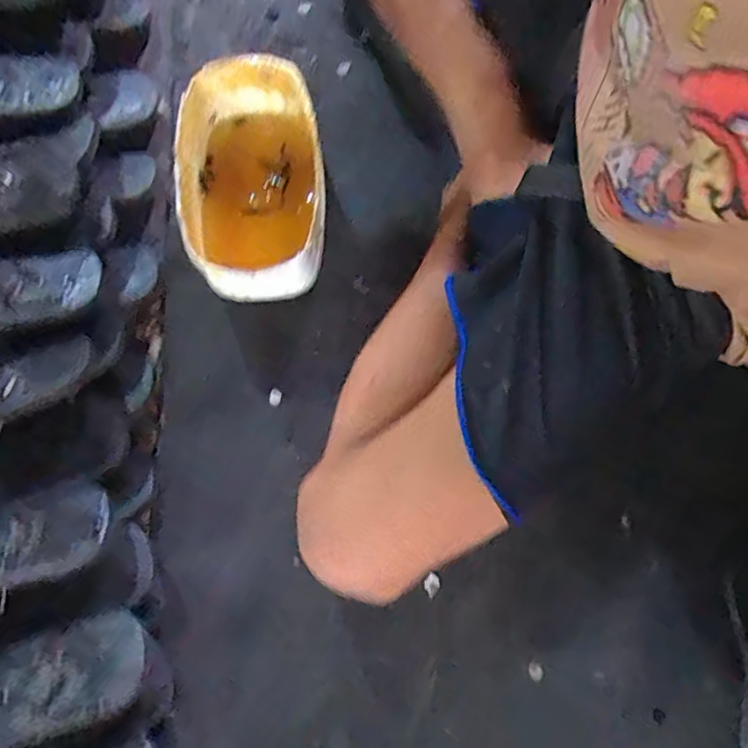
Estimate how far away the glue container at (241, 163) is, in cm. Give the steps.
Edge pixels: (243, 54), (255, 303)
Real size ≈ 23.9 cm
Size in the image = sqrt((255 - 243)^2 + (303 - 54)^2) = 249 px
Focal length ≈ 560 px
Depth = focal length * real size / size in the image = 560 * 23.9 / 249 = 53.8 cm
